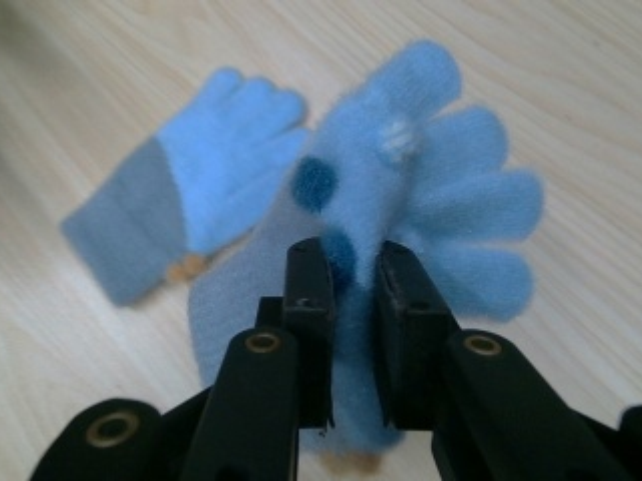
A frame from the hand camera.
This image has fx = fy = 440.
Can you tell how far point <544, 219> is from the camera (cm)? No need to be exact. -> Approximately 22 centimeters
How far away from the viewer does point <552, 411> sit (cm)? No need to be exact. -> Approximately 5 centimeters
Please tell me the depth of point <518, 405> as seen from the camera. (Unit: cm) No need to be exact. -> Approximately 5 centimeters
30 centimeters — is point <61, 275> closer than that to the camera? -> Yep
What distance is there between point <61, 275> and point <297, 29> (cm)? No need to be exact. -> Approximately 19 centimeters
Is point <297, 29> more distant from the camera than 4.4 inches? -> Yep
